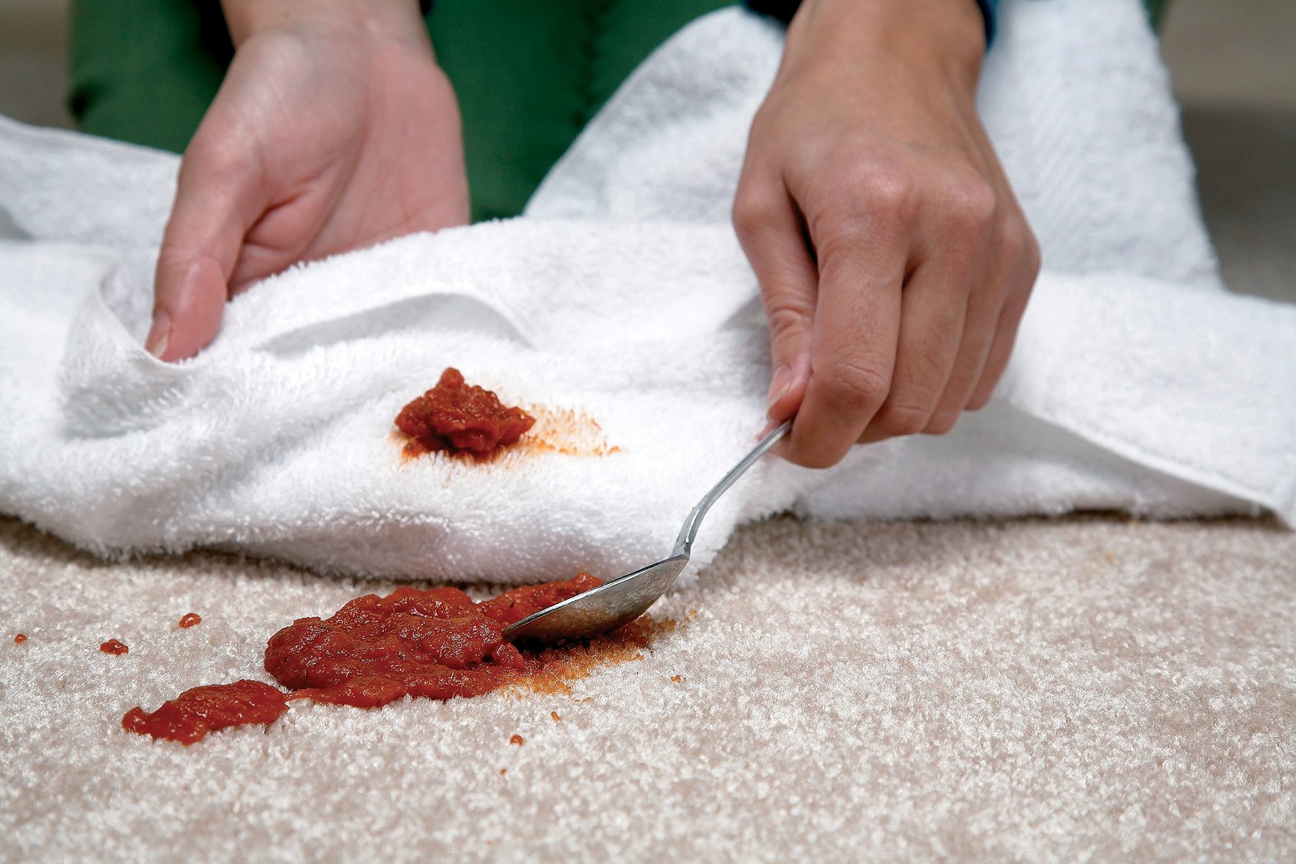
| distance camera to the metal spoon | 40 cm |
